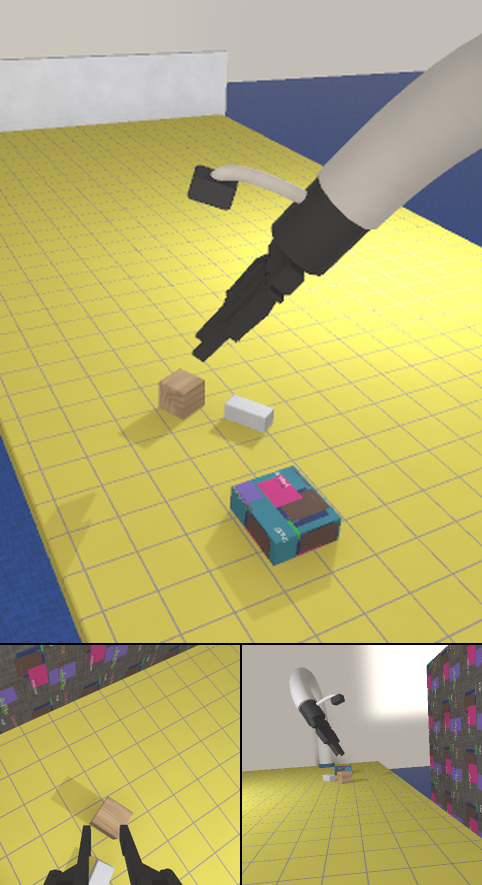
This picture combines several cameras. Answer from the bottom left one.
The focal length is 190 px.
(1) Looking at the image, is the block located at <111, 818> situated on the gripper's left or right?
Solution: right
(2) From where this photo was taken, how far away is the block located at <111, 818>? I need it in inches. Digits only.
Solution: 9.2
